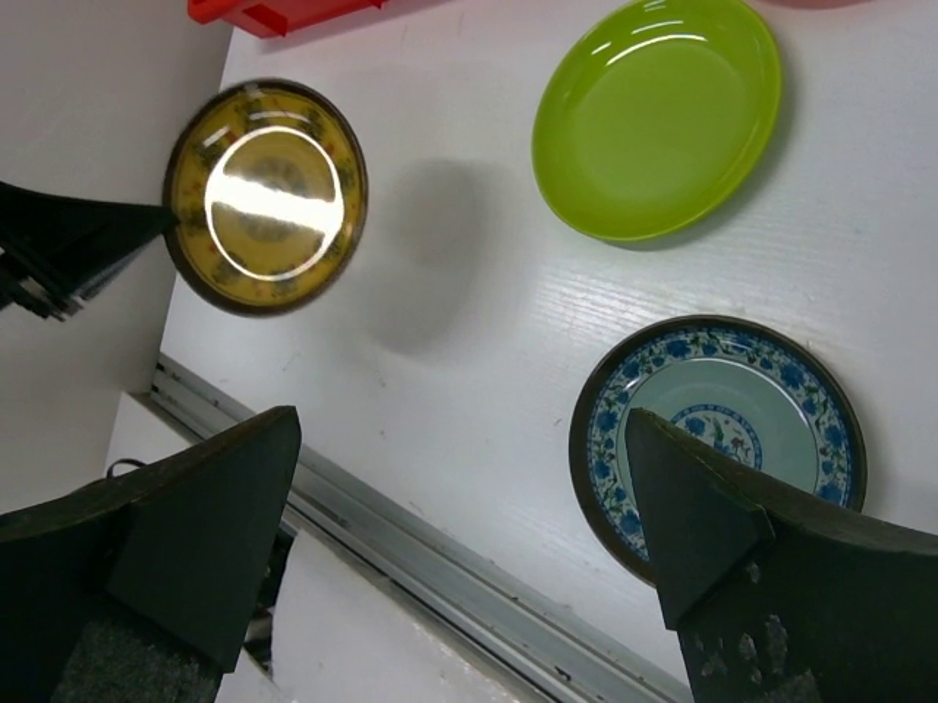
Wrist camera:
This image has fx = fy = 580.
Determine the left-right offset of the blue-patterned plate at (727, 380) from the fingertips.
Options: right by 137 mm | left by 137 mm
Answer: right by 137 mm
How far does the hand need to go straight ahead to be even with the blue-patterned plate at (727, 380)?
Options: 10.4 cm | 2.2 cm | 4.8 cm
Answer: 10.4 cm
